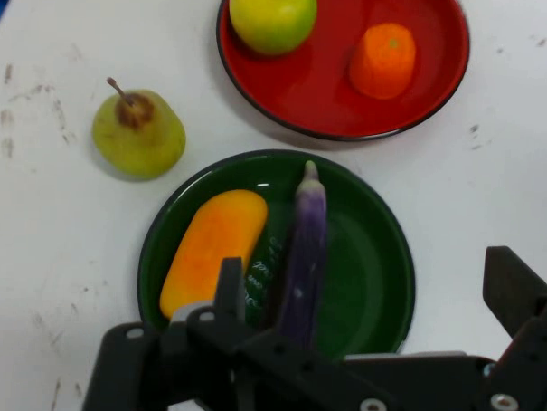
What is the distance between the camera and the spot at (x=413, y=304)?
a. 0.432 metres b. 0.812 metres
a. 0.432 metres
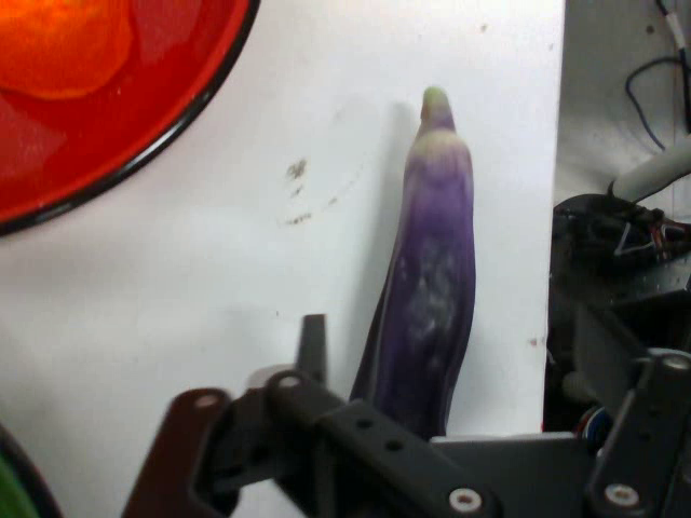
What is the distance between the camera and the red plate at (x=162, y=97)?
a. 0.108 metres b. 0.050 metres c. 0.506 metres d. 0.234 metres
d. 0.234 metres
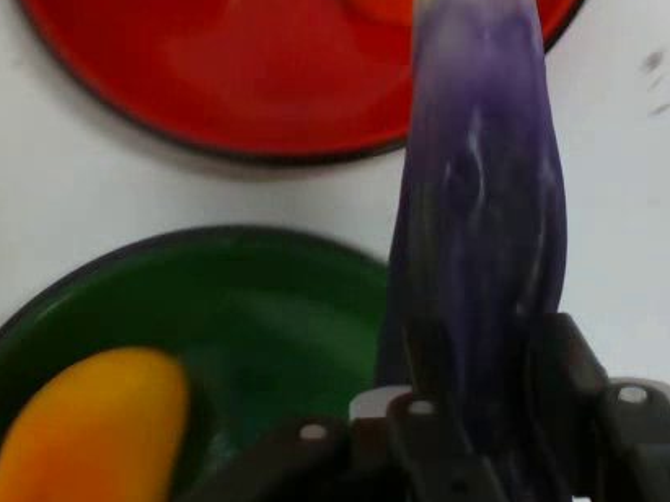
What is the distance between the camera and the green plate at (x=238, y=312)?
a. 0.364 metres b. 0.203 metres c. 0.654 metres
a. 0.364 metres
